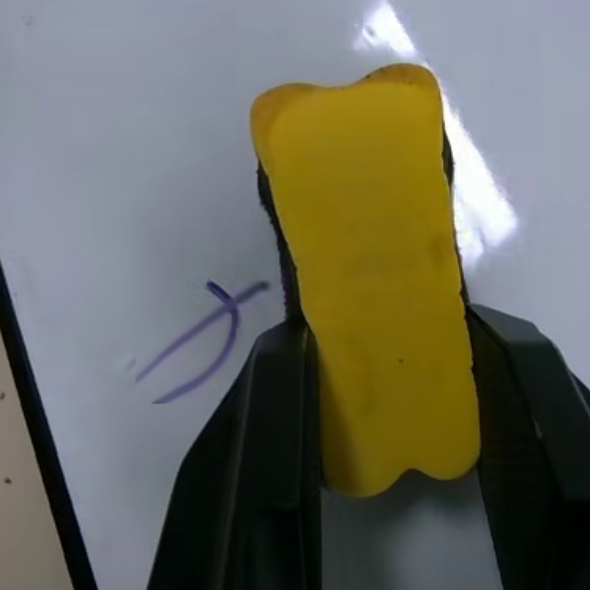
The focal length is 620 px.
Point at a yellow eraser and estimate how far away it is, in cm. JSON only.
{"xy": [349, 155], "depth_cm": 9.0}
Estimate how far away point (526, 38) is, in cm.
13.2
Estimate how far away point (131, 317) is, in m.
0.14
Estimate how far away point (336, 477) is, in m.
0.09
